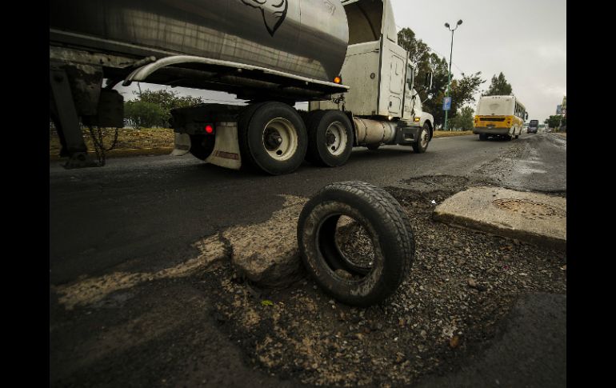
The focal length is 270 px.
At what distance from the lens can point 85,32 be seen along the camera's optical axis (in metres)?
2.57

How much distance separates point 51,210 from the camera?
2.51 meters

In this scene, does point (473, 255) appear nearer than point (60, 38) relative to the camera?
Yes

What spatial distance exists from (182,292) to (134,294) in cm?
23

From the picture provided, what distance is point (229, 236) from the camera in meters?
2.03

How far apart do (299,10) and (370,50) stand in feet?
8.93

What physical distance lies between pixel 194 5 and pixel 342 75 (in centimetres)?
426

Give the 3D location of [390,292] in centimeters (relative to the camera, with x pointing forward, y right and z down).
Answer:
(129, 39, 47)

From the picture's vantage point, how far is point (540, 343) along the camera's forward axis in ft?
3.89

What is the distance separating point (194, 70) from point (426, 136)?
721 centimetres

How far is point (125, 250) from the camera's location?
183cm

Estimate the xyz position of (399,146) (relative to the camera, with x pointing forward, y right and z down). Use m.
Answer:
(10.89, 3.68, -1.90)

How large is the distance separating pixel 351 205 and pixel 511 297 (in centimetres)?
107

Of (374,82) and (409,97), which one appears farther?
(409,97)

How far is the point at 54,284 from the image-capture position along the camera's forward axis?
4.64 ft

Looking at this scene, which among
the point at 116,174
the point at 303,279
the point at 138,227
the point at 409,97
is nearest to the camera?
the point at 303,279

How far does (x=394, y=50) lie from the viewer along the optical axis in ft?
21.2

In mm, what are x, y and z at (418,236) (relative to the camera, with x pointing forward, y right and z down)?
(2250, 920, 352)

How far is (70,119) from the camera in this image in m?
2.36

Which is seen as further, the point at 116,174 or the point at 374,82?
the point at 374,82

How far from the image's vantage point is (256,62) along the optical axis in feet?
12.7

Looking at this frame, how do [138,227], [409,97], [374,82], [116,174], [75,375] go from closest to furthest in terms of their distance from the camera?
1. [75,375]
2. [138,227]
3. [116,174]
4. [374,82]
5. [409,97]

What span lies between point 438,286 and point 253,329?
1.09 meters
